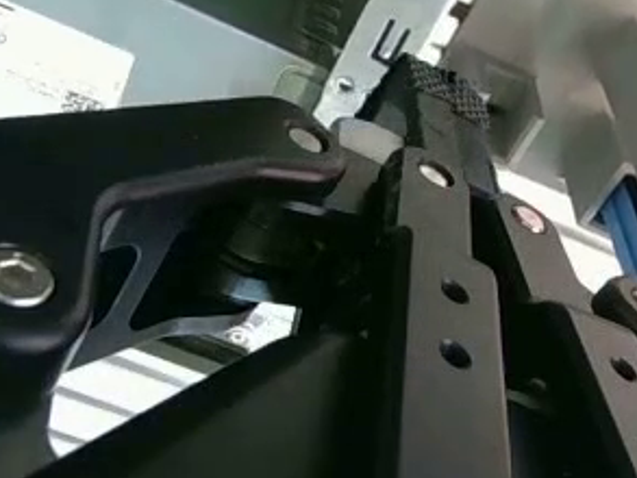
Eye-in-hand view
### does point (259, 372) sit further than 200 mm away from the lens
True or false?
false

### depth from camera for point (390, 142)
141 mm

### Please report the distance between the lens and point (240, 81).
218 mm

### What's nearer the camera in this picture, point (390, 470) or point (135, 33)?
point (390, 470)

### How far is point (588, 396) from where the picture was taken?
91 mm

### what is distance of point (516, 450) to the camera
90 mm

